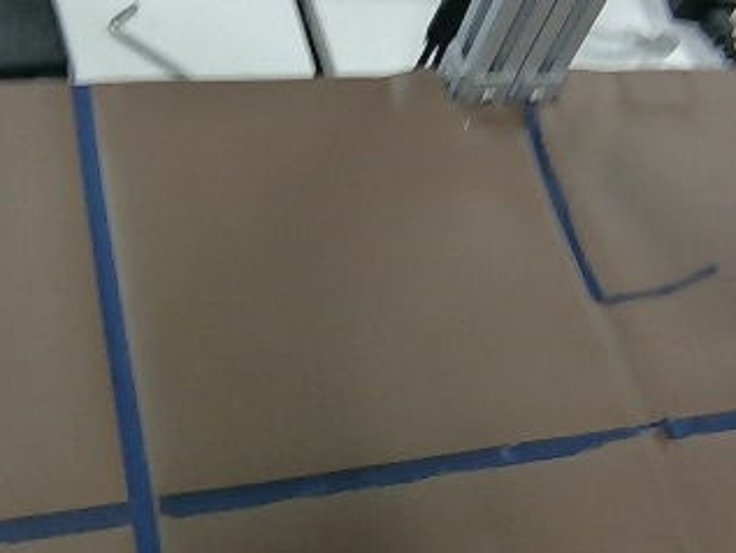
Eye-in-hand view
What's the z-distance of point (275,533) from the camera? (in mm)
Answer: 461 mm from the camera.
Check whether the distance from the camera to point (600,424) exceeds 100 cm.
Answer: Nope
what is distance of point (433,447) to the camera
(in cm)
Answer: Point (433,447) sits about 48.6 cm away.
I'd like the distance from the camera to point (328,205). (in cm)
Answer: 51.7 cm or so.
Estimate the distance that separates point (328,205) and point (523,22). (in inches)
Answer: About 5.1 in.
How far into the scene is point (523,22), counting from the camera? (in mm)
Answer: The depth is 511 mm.
